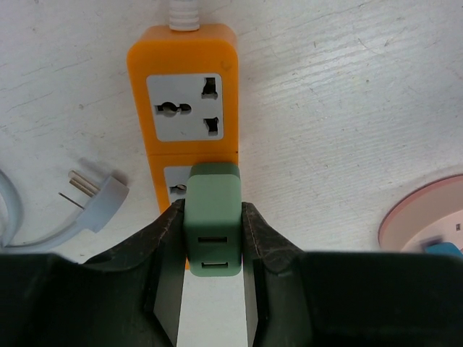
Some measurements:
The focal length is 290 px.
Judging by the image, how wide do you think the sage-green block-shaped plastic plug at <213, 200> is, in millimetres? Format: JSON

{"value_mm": 23}

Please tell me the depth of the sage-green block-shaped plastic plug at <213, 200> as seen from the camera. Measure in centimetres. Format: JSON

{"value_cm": 13.4}

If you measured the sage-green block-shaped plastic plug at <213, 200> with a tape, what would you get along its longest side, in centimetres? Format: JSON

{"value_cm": 5.7}

